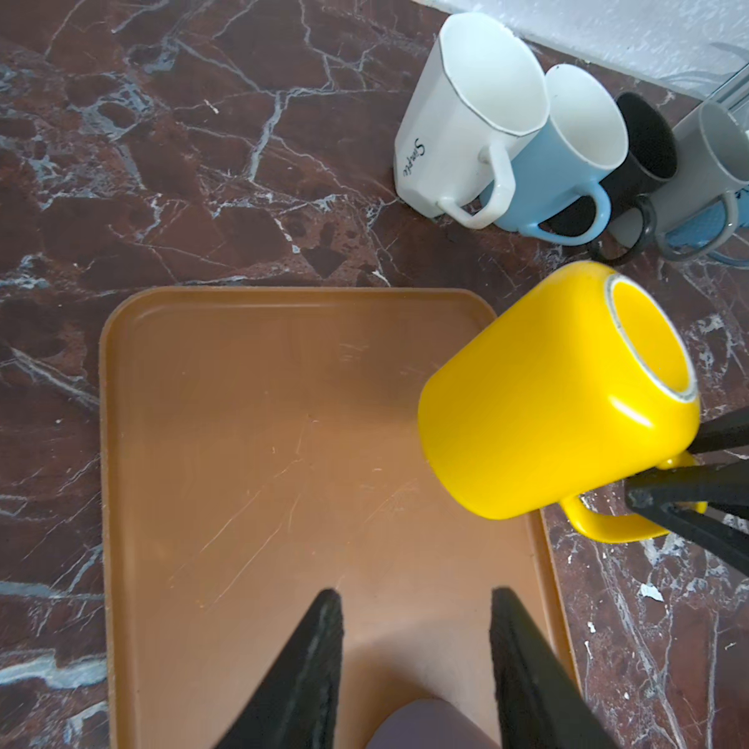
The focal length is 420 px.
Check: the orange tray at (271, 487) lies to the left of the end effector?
yep

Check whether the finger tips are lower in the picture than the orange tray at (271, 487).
yep

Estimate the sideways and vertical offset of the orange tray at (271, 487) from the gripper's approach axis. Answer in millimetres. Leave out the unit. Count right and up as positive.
-85, -83

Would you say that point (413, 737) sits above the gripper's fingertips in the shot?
nope

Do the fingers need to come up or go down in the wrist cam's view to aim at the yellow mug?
up

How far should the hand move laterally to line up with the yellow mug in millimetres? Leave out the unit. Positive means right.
53

